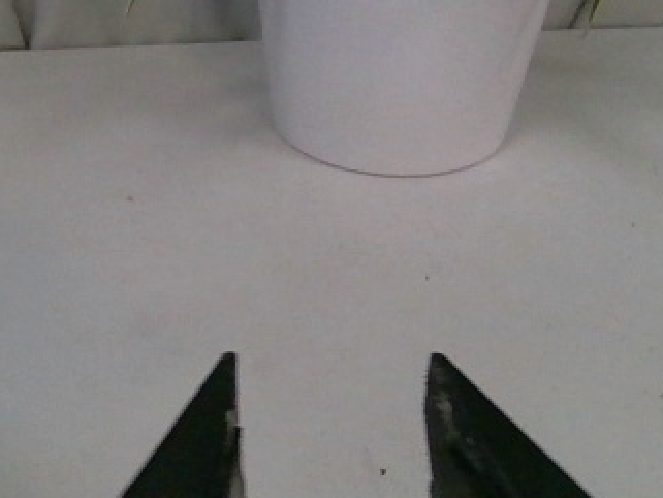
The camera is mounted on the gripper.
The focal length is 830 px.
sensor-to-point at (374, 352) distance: 0.343 metres
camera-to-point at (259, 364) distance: 0.333 metres
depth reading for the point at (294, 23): 0.422 metres
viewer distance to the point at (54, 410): 0.305 metres
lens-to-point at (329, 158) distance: 0.465 metres
